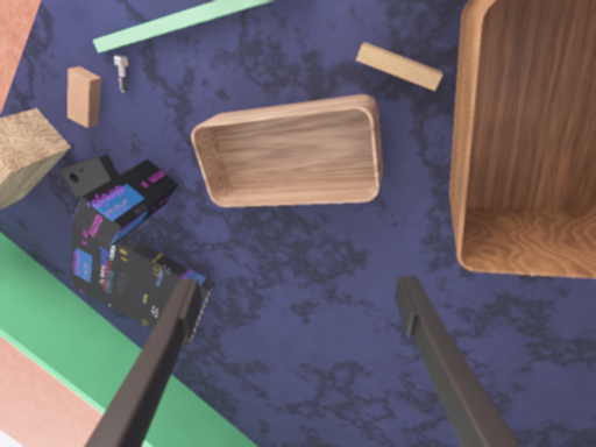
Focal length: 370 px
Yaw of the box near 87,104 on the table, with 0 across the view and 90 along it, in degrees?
67 deg
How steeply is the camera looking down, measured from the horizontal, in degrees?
55 deg
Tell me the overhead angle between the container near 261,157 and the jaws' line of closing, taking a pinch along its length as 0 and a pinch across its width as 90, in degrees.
10 deg
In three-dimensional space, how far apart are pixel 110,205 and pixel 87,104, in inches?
5.0 in
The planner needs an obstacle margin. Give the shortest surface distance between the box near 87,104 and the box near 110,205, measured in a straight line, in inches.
2.7 in
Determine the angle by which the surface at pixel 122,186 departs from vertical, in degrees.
0 deg
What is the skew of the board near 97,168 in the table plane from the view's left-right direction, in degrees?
18 deg
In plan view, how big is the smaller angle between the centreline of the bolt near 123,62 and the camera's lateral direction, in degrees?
79 deg
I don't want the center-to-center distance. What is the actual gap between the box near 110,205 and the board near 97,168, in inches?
0.9 in
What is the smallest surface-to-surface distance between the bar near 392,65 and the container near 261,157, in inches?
1.1 in
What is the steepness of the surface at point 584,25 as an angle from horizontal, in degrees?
0 deg
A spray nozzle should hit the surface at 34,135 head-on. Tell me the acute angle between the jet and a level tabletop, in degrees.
0 deg
